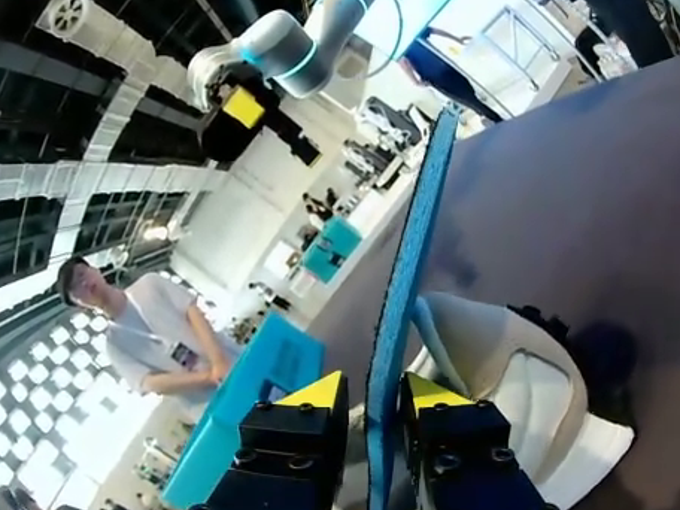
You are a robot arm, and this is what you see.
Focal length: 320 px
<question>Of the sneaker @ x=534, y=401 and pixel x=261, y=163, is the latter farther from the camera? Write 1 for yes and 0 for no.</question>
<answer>1</answer>
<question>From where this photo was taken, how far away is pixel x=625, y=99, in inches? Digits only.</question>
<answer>8.1</answer>
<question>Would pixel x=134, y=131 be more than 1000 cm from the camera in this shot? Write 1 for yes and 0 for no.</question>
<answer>0</answer>
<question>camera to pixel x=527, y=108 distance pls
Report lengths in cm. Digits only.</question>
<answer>219.8</answer>
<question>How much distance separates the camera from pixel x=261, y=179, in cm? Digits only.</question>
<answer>690.3</answer>
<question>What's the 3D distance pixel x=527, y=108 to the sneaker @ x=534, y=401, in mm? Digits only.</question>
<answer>2948</answer>
